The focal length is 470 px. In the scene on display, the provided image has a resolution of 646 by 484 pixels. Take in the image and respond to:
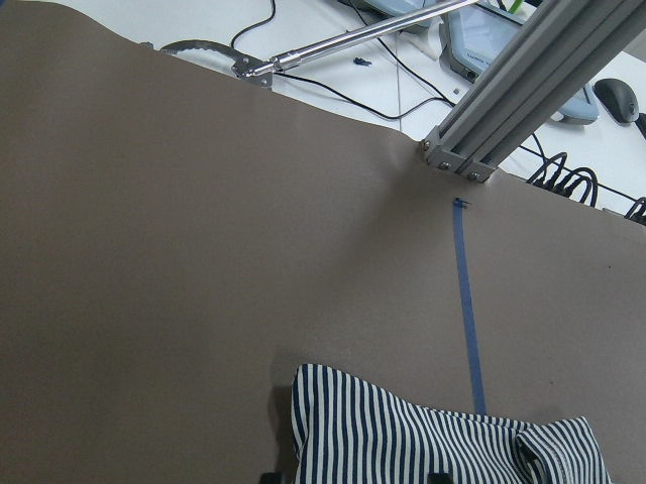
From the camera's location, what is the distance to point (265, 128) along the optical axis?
0.39 meters

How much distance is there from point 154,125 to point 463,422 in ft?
1.00

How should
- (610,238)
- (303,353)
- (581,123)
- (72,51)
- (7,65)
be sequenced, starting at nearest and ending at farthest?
(303,353), (7,65), (72,51), (610,238), (581,123)

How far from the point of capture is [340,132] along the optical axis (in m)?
0.42

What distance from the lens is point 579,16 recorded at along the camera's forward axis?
1.050 ft

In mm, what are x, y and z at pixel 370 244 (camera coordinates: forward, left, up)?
(369, -37, 0)

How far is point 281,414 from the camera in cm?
27.9

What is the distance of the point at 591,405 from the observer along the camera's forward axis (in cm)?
37.4

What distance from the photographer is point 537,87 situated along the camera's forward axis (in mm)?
366

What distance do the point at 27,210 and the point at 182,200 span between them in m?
0.09

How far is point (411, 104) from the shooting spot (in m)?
0.67

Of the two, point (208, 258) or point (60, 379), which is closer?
point (60, 379)

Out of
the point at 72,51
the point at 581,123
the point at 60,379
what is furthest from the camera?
the point at 581,123

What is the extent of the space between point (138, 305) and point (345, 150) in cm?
22.1

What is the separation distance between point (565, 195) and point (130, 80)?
0.54 m

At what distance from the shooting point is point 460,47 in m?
0.75

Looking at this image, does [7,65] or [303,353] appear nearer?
[303,353]

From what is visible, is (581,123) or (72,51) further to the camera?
(581,123)

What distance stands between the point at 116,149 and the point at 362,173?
195 millimetres

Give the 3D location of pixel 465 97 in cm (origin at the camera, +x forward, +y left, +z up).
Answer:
(40.2, -12.2, 12.7)

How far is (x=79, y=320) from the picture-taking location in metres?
0.26

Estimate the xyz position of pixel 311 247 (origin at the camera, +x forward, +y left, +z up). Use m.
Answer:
(0.346, 0.009, -0.002)

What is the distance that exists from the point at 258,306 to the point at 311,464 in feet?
0.33
